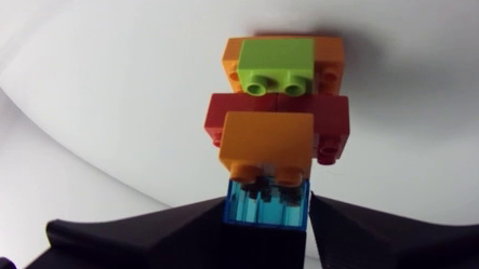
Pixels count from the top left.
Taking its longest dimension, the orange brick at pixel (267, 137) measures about 1.1 in.
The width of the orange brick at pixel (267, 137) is 0.8 in.
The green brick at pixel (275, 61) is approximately 1.0 in in width.
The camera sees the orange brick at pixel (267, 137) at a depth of 2.9 in.
